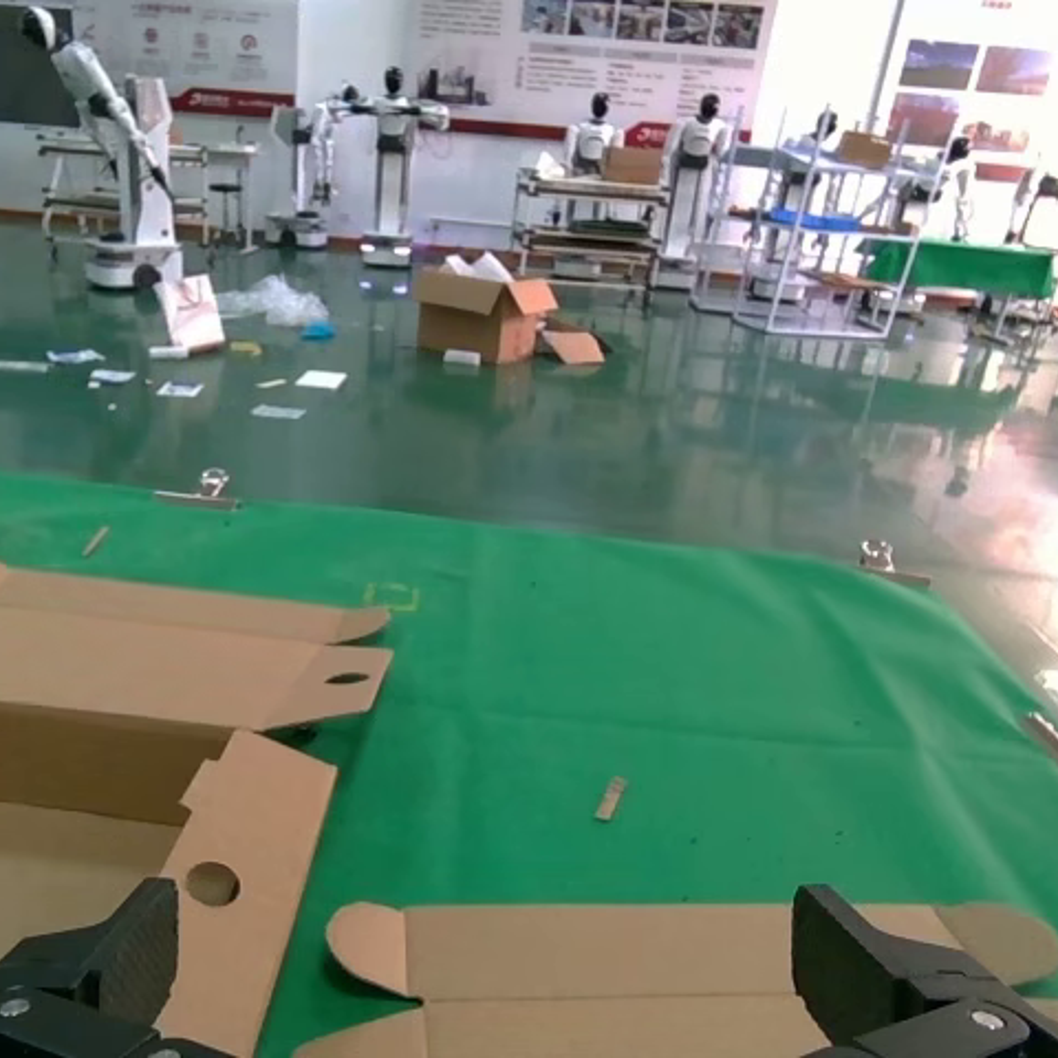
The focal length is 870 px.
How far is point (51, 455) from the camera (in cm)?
292.1
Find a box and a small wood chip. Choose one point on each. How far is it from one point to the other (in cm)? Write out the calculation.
Box: at (486, 318), depth ≈ 416.3 cm
Small wood chip: at (618, 783), depth ≈ 46.7 cm
Difference in the image plane ≈ 118.6 cm
Depth difference = 416.3 − 46.7 = 369.6 cm
Straight-line distance = √(difference in the image plane² + depth difference²) = √(118.6² + 369.6²) = 388.2 cm
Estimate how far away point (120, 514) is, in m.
0.72
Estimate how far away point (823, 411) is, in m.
3.90
